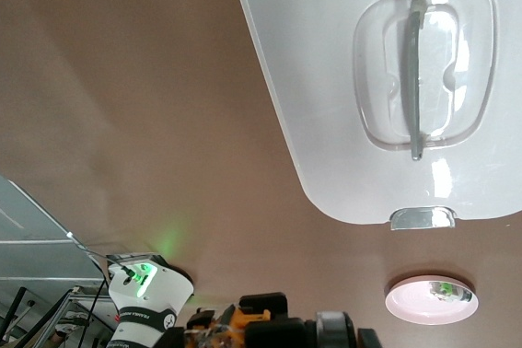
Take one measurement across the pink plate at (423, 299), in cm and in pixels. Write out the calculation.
Actual size ~ 17.8 cm
Edges: (386, 300), (477, 300)
Apparent size = 477 - 386 = 91 px
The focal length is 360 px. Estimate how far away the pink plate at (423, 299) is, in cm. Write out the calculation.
Distance = focal length * actual size / apparent size = 360 * 17.8 / 91 = 70.4 cm
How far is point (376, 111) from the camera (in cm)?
29.5
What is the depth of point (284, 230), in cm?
67.1
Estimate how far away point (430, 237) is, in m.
0.619
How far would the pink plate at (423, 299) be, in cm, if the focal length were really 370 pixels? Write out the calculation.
Distance = focal length * actual size / apparent size = 370 * 17.8 / 91 = 72.4 cm
